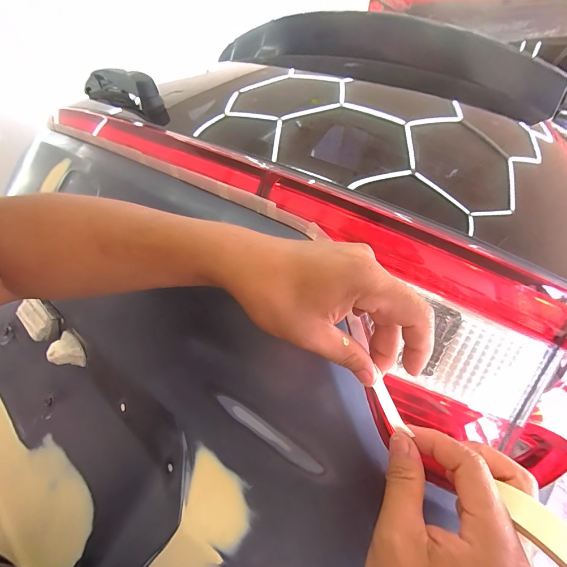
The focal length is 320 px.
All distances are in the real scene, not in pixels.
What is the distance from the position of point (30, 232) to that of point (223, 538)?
11.79 inches

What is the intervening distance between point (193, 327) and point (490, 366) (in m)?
0.366

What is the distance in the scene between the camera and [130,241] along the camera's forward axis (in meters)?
0.235

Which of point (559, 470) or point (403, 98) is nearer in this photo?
point (559, 470)

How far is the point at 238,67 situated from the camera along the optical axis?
702 mm

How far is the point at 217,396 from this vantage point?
12.08 inches

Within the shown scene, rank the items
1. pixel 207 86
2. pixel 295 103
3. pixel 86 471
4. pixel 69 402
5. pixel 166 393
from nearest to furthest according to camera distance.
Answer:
pixel 166 393 < pixel 86 471 < pixel 69 402 < pixel 207 86 < pixel 295 103

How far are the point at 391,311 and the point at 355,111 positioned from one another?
0.664m

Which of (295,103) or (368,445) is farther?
(295,103)

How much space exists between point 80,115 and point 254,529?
0.678m

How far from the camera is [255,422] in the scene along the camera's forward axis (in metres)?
0.292

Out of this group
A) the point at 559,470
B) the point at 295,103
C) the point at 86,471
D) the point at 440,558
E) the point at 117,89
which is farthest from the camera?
the point at 295,103

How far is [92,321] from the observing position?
41.1 cm

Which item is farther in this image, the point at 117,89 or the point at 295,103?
the point at 295,103

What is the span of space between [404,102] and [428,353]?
2.443 feet

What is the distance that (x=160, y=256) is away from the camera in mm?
232

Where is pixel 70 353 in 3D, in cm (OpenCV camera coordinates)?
(-29.0, 9.6, 42.9)

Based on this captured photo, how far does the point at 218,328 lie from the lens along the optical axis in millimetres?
321

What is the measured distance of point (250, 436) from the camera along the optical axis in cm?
29.3

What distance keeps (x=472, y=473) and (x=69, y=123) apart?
0.780m

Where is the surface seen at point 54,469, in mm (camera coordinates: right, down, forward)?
(-307, 249, 423)

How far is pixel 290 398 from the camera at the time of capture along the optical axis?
291 millimetres

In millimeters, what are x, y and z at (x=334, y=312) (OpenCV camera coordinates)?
(33, 18, 204)
